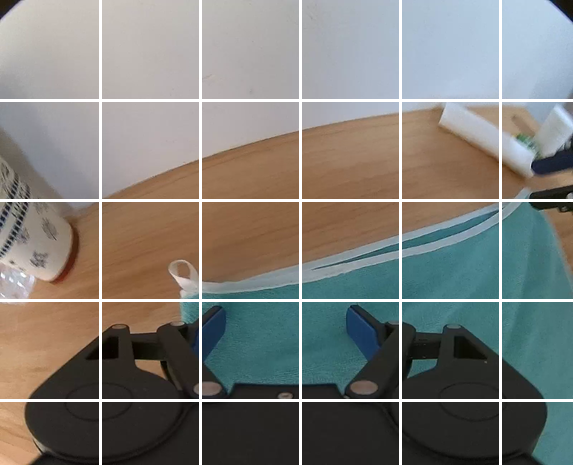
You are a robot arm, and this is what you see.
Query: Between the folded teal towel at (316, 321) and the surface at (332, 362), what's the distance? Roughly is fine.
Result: 28 mm
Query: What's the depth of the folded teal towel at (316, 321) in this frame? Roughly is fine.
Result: 160 mm
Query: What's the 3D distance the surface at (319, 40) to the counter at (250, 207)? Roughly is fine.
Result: 142 mm
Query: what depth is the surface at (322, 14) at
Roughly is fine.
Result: 131 mm
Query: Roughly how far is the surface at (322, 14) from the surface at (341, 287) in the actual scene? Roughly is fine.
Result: 189 mm
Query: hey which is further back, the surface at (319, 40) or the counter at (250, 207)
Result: the counter at (250, 207)
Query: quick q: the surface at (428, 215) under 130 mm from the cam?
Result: no
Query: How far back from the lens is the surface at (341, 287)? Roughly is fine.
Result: 167 mm
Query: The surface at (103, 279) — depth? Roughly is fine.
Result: 194 mm
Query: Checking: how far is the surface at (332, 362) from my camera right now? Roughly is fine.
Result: 149 mm
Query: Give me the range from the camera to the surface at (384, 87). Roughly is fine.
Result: 201 mm
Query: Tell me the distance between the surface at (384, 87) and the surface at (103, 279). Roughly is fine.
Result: 306 mm
